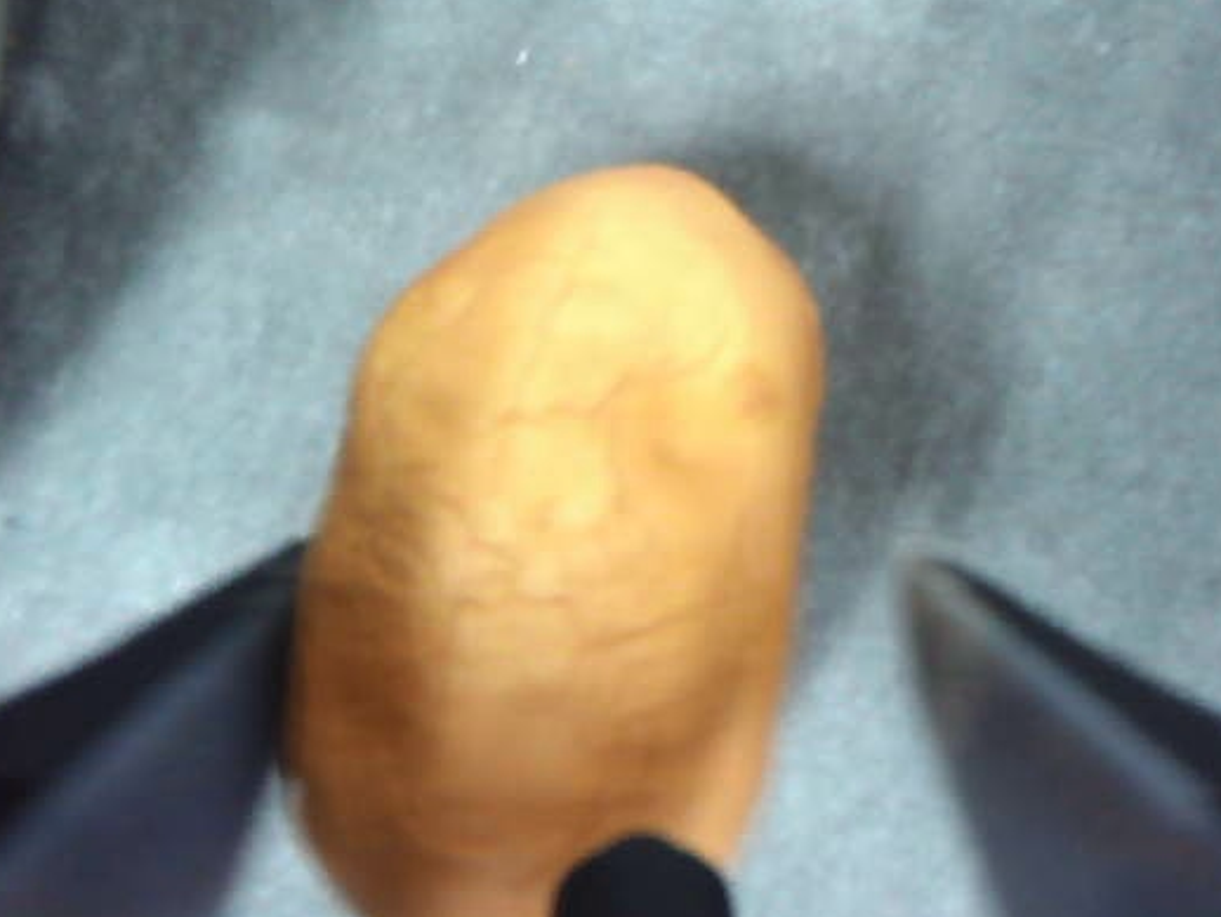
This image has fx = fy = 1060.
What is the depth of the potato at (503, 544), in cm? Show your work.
Actual span ≈ 5.0 cm
Endpoints: (319, 519), (796, 584)
Apparent span = sqrt((796 - 319)^2 + (584 - 519)^2) = 481 px
Distance from the camera = focal length * actual span / apparent span = 1060 * 5.0 / 481 = 11.0 cm
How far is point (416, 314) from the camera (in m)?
0.113
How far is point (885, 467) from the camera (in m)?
0.151
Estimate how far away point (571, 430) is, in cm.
10.2
